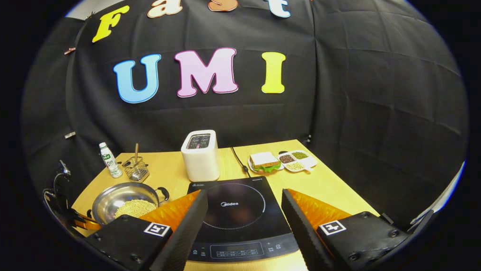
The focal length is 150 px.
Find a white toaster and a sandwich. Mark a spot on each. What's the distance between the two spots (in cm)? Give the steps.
White toaster: pixel (199, 146), depth ≈ 56.1 cm
Sandwich: pixel (265, 162), depth ≈ 59.9 cm
Offset across the image ≈ 26.7 cm
Depth offset = 59.9 − 56.1 = 3.8 cm
Straight-line distance = √(offset across the image² + depth offset²) = √(26.7² + 3.8²) = 27.0 cm
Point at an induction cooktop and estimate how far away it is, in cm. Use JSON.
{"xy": [244, 234], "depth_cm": 26.7}
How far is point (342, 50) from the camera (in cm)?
73.1
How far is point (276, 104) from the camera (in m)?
1.012
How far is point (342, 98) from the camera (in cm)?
83.0
